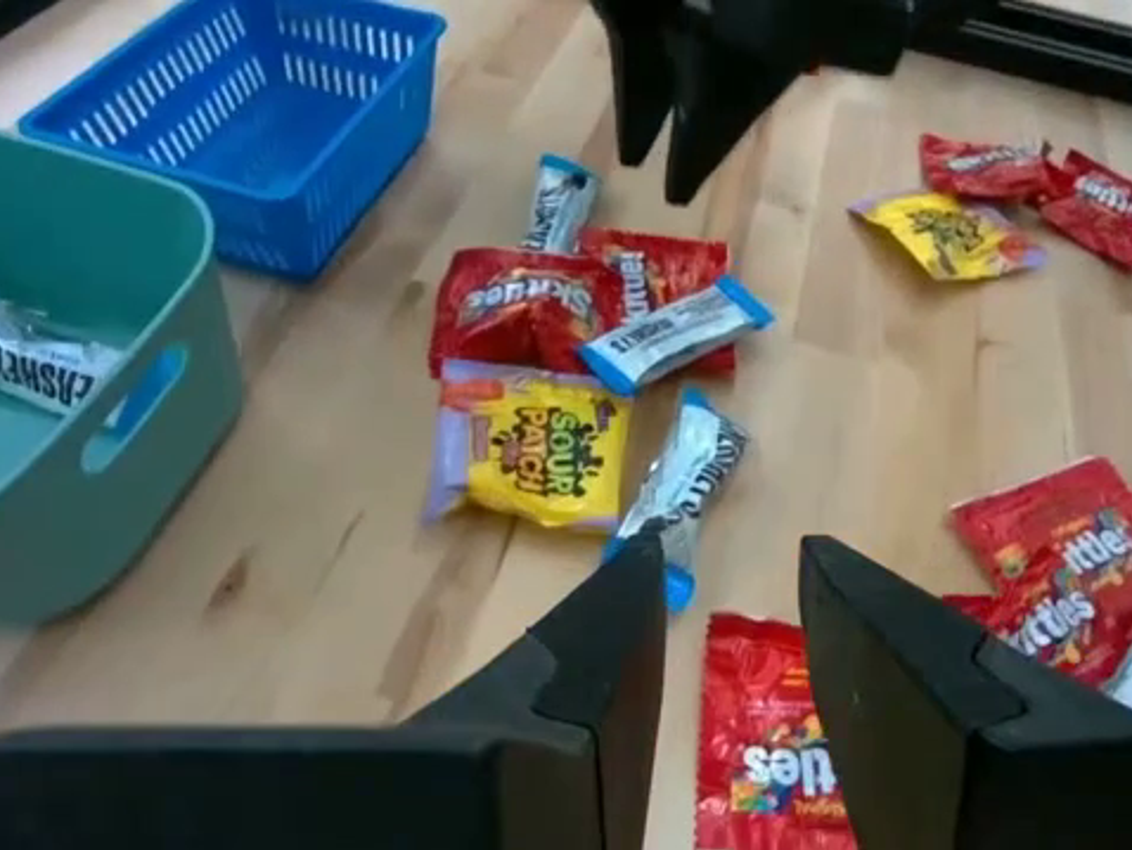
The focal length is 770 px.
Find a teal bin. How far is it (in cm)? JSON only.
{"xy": [39, 496], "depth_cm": 19.5}
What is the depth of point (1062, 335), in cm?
38.1
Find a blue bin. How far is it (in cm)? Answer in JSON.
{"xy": [261, 98], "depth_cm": 39.7}
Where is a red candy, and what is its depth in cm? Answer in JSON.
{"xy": [529, 304], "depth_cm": 31.4}
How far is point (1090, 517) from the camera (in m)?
0.309
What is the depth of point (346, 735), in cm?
3.6
